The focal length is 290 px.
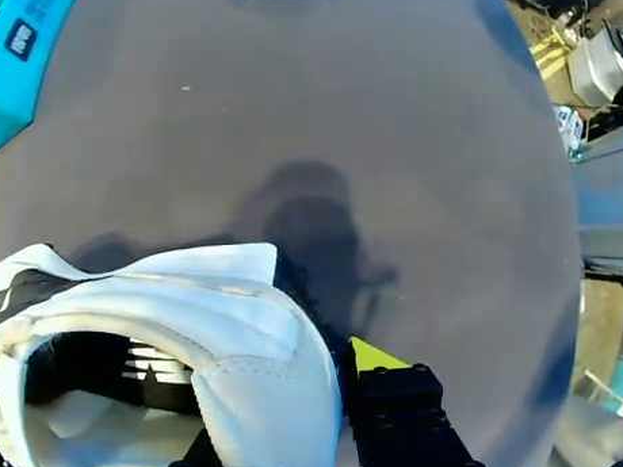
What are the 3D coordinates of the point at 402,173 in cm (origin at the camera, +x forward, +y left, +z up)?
(21.9, -7.3, 4.8)

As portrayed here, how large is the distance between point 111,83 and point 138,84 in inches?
1.66

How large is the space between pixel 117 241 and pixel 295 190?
166 mm

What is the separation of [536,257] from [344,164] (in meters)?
0.213

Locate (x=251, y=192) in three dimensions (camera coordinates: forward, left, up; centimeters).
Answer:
(21.6, 4.7, 3.1)

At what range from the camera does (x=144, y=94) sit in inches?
8.47

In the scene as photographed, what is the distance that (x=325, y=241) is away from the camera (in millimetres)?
217

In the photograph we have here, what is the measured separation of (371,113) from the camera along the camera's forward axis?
0.719ft

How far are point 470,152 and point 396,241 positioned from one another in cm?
10.9

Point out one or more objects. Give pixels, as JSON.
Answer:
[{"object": "white sneaker", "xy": [155, 359]}]

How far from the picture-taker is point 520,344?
0.219 metres

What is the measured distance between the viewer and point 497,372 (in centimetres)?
21.8

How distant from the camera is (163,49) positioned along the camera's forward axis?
0.216 meters

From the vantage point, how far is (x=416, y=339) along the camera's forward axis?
0.217m

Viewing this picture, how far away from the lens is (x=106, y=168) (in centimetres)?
21.3
